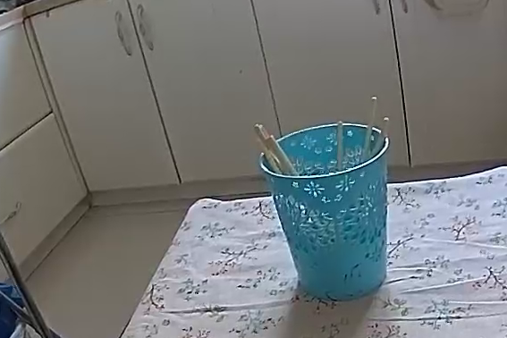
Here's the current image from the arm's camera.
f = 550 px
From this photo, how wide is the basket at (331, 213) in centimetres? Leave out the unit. 11.3
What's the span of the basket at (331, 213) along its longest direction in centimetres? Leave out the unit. 19.4
